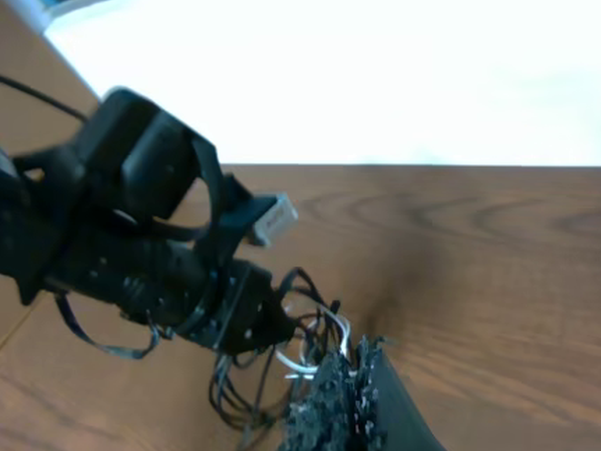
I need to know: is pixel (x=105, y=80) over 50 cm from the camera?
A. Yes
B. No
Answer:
A.
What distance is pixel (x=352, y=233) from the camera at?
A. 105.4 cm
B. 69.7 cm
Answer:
B.
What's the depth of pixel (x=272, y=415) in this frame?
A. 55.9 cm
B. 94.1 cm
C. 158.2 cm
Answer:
A.
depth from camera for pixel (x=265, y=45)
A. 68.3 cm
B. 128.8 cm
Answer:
A.
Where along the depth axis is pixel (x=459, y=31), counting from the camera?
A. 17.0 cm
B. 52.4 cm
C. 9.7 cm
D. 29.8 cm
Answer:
B.
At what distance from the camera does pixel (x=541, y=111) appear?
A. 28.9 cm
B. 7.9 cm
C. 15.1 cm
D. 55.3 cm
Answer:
D.
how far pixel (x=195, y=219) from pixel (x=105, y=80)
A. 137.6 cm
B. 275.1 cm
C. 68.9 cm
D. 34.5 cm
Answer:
D.
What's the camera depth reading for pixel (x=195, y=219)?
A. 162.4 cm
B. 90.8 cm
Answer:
B.
